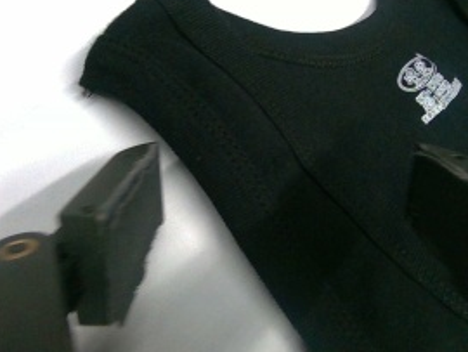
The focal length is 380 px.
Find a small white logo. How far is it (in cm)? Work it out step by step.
Location: (430, 87)
Edge pixels: (404, 65), (446, 106)
Size in pixels = sqrt((446 - 404)^2 + (106 - 65)^2) = 59 px
Physical size: about 2.4 cm
Depth = focal length * physical size / size in pixels = 380 * 2.4 / 59 = 15.5 cm
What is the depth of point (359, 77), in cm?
14.4
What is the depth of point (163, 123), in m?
0.113
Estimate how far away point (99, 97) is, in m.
0.115
